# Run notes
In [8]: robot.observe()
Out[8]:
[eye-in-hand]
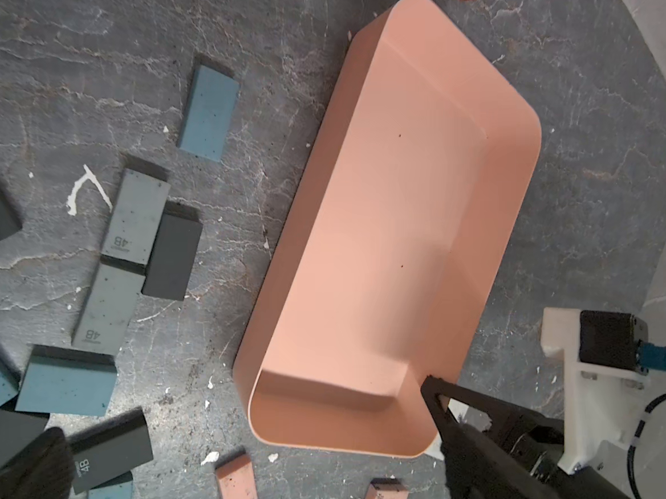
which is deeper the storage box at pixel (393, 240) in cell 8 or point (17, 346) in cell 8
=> the storage box at pixel (393, 240) in cell 8
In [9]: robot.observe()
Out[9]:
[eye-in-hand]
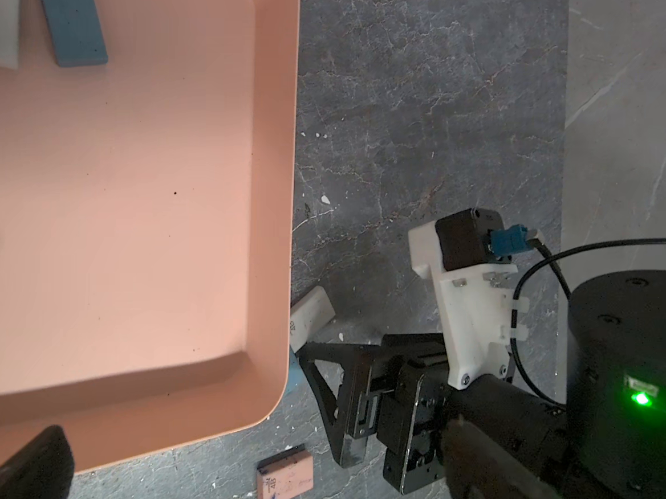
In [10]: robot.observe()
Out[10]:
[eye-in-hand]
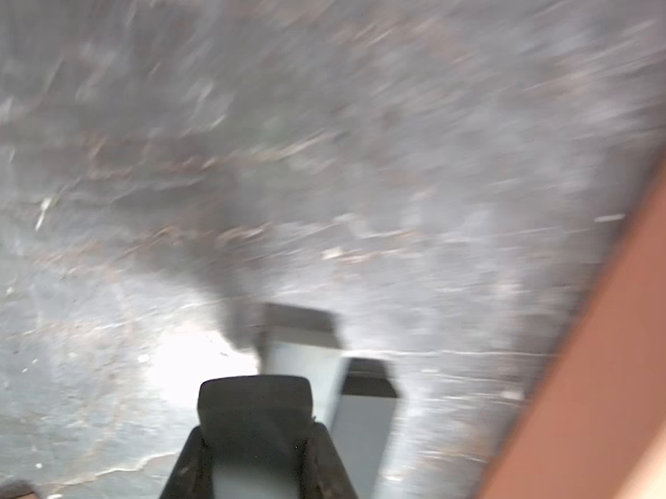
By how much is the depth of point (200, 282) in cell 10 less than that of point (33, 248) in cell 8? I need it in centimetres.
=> 5.0cm
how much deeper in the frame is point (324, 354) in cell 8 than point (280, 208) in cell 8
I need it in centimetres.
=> approximately 4.4cm
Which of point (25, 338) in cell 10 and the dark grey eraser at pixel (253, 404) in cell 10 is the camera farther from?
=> point (25, 338) in cell 10
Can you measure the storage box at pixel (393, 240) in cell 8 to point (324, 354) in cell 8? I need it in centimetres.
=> approximately 9.8cm
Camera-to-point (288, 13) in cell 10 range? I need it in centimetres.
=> approximately 10.0cm
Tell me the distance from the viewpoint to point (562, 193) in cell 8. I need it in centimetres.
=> approximately 46.4cm
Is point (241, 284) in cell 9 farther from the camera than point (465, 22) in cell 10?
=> yes
